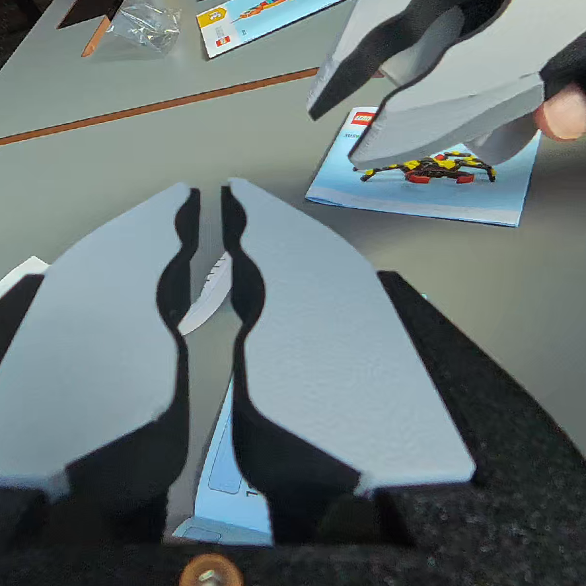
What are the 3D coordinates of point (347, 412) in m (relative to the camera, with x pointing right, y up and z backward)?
(0.006, -0.015, -0.075)

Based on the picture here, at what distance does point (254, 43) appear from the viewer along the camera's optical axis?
0.535 meters

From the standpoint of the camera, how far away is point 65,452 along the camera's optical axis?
65mm

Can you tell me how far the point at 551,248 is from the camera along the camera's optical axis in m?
0.314

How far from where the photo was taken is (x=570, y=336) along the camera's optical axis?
28.4 cm

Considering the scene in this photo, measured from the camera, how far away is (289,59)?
1.637 feet

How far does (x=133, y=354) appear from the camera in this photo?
0.078 meters

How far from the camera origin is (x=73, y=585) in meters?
0.051

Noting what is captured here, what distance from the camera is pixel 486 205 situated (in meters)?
0.341

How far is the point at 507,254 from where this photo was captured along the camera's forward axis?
319 millimetres
